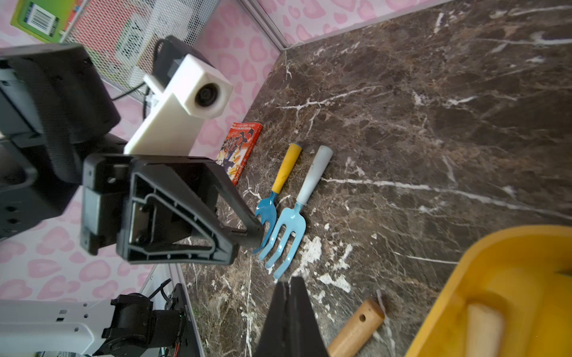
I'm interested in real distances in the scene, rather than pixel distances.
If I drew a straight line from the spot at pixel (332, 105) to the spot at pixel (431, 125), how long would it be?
189 millimetres
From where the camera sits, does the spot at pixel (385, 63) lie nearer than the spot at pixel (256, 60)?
yes
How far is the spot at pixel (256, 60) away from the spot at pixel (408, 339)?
757 millimetres
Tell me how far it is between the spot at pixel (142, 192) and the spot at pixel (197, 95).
72 millimetres
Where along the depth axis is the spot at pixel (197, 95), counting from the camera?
142 millimetres
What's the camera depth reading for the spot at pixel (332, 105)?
407 millimetres
